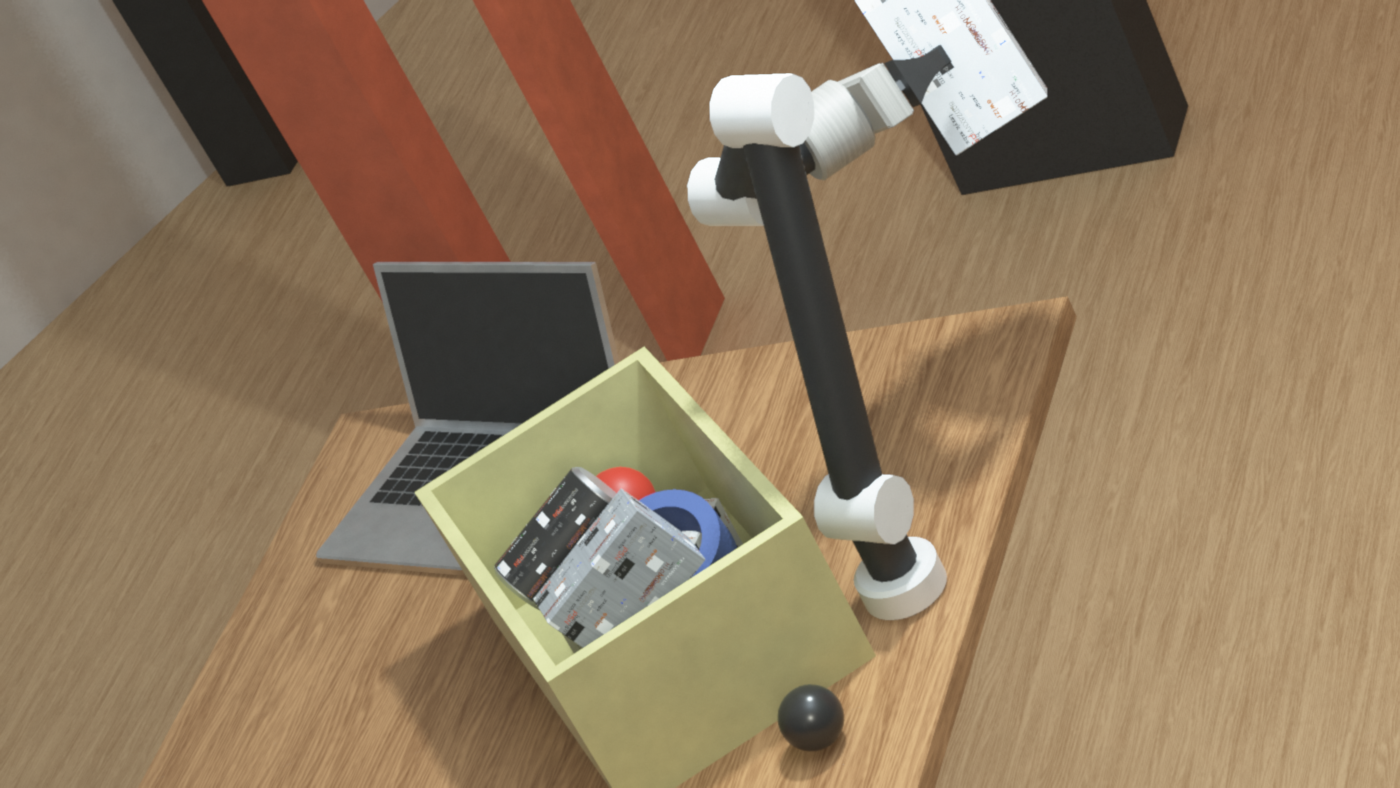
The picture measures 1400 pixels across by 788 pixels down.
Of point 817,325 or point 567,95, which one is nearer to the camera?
point 817,325

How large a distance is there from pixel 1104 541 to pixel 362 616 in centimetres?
134.7

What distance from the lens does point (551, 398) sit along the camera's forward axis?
324.4cm

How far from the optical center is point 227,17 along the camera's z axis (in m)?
4.380

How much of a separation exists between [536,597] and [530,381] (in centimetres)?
51.6

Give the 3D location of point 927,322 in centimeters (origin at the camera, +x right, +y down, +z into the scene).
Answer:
(22.9, -7.2, 315.6)

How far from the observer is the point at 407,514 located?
325.8 cm

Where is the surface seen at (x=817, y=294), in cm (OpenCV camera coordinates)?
(10.0, -8.5, 268.3)

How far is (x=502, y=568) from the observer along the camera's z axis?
2823mm

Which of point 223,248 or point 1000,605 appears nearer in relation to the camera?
point 1000,605

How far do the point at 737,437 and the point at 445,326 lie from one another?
1.192 feet

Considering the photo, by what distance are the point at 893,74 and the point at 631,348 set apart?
2318 mm

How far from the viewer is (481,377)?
10.811 feet

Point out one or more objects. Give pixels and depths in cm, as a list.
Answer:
- can (552,533): 280.9 cm
- box (616,571): 272.3 cm

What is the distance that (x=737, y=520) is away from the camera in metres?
3.017

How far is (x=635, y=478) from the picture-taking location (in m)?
2.888

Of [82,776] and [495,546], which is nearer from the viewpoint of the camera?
[495,546]

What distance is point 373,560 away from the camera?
321.8 cm
